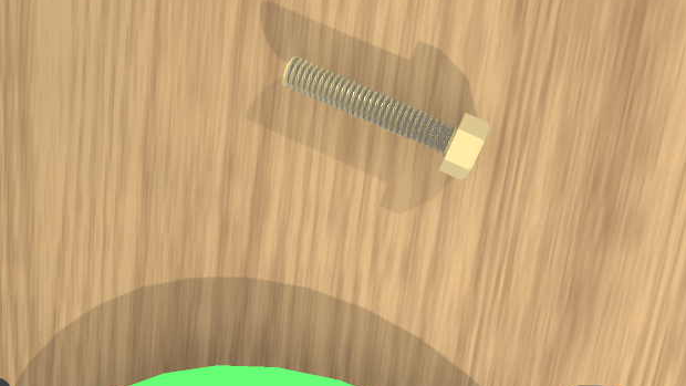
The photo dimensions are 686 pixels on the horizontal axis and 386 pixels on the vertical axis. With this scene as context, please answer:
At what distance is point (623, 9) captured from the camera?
0.16 metres

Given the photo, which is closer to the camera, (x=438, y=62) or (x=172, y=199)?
(x=438, y=62)

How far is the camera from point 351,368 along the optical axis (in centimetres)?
19.1

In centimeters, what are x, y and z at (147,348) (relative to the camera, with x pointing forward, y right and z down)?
(20.7, -7.0, 5.6)

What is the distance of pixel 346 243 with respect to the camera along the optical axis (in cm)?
18.4

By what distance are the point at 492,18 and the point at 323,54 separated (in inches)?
2.00

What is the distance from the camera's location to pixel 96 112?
0.20m

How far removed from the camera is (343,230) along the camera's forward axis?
18.4cm

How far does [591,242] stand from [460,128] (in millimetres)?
53

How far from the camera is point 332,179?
0.596 ft

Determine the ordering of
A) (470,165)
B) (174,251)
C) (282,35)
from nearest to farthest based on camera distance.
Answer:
(470,165) → (282,35) → (174,251)

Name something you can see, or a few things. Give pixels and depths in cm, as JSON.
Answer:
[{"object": "bolt", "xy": [391, 115], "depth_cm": 16.3}]

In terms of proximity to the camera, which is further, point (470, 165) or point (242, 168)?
point (242, 168)

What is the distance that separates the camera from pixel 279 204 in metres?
0.19

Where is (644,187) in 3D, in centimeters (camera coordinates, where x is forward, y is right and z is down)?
(16.2, 8.5, -0.2)

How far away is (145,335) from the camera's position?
20.6cm

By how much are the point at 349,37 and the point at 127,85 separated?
3.02 inches

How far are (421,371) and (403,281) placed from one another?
30mm
